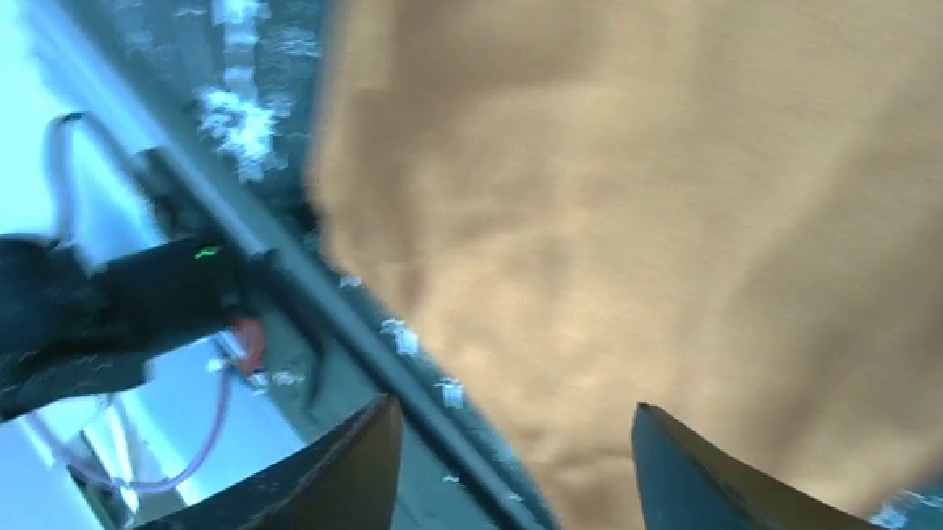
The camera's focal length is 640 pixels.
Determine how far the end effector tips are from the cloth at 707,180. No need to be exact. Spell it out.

Eight centimetres

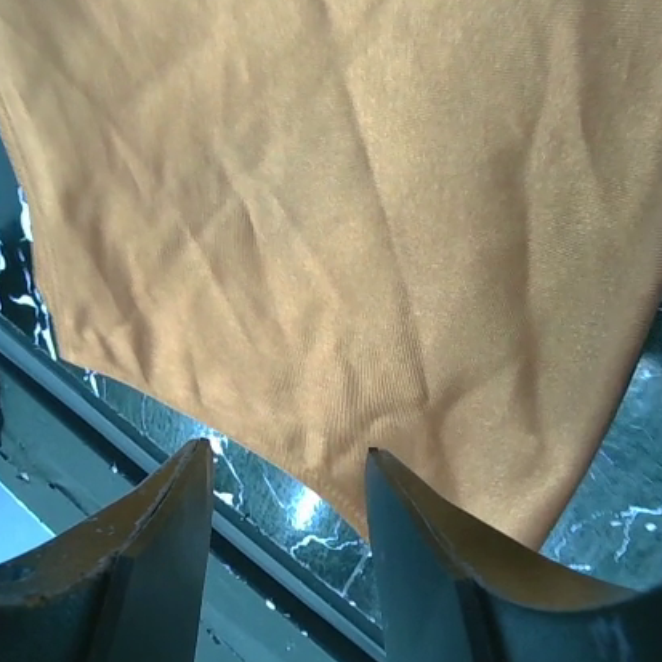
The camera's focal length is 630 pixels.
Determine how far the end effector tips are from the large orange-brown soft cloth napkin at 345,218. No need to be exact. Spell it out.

Eight centimetres

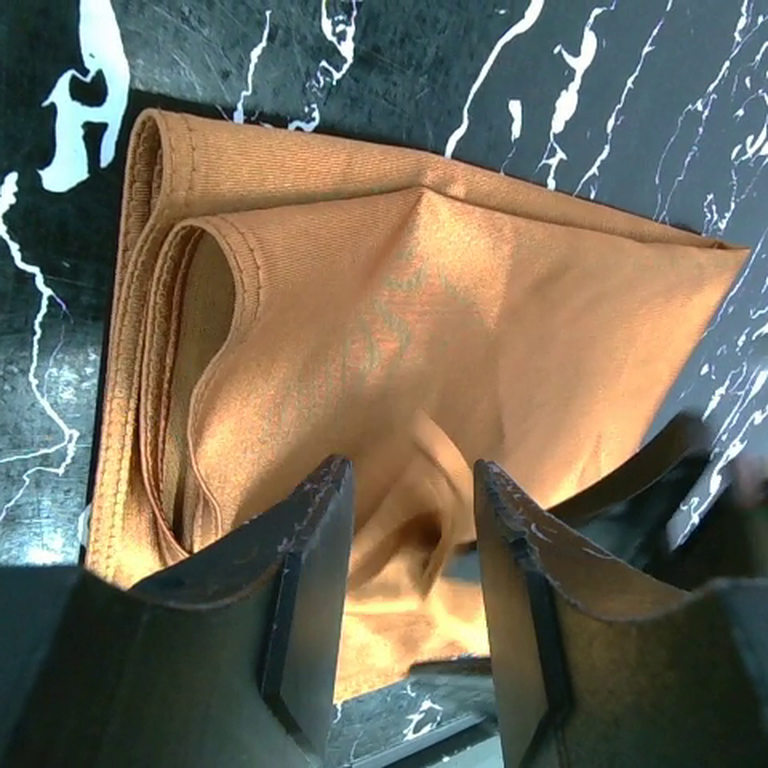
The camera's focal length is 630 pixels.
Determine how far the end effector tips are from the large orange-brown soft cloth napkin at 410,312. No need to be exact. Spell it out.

Six centimetres

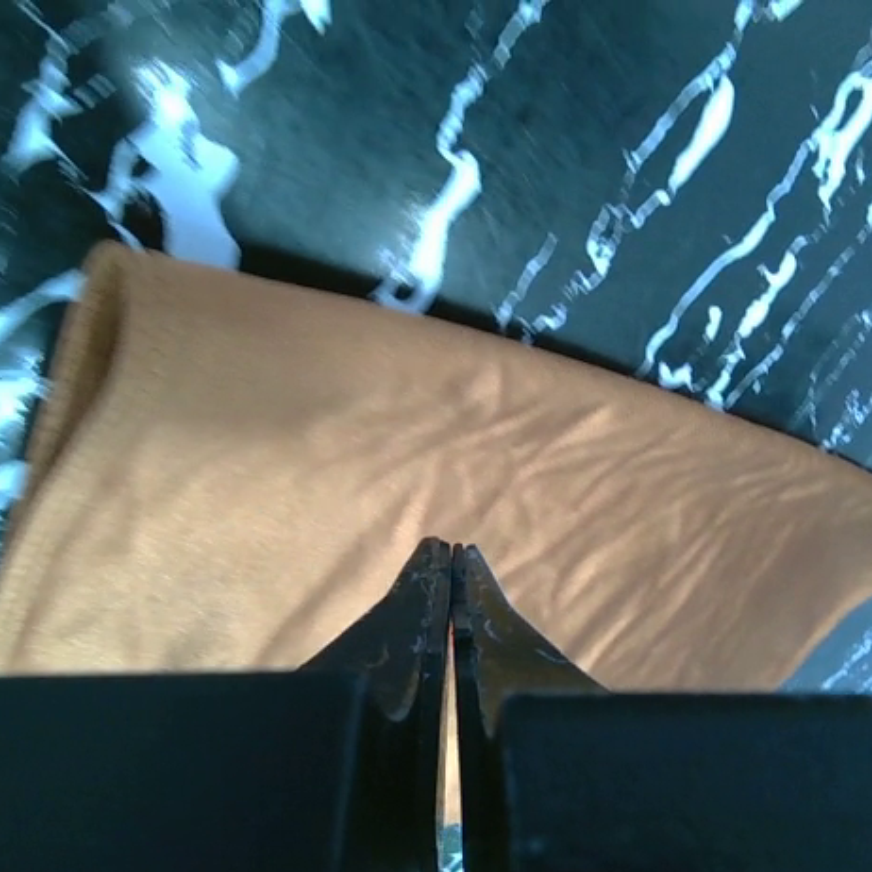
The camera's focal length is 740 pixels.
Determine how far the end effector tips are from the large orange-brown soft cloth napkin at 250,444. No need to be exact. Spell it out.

Six centimetres

